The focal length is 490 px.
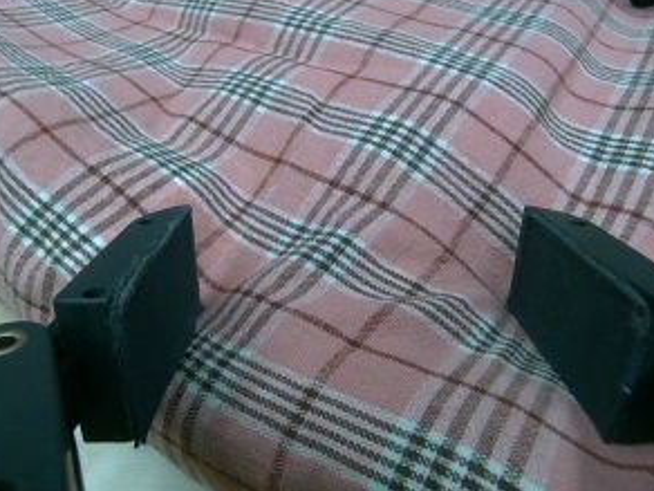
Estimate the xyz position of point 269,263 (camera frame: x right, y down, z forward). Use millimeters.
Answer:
(-14, 4, 117)

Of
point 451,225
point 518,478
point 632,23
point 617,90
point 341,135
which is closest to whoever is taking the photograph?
point 518,478

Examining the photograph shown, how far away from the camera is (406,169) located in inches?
5.39

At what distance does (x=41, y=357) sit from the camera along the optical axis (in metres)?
0.063

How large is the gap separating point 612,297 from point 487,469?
0.034 m

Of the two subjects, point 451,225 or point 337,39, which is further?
point 337,39

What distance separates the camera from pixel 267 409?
88mm

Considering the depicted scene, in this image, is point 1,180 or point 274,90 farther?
point 274,90

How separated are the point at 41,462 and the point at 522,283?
0.087 metres

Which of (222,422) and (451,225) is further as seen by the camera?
(451,225)

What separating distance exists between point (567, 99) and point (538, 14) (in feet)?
0.139

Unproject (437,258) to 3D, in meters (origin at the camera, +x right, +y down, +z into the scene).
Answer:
(0.027, 0.003, 0.120)

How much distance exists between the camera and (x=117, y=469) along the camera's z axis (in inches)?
3.64

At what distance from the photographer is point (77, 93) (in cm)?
16.1

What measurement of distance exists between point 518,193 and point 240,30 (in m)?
0.129

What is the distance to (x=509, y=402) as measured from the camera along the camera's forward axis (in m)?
0.086

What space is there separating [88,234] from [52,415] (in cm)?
6.9

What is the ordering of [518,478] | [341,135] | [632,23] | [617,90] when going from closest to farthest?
[518,478]
[341,135]
[617,90]
[632,23]

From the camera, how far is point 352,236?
0.122m

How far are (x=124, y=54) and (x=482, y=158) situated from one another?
5.55 inches

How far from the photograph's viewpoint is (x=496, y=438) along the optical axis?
8.2cm

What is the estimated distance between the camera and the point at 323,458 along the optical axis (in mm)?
83

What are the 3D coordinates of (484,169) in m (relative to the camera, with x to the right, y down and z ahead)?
(0.044, -0.021, 0.136)
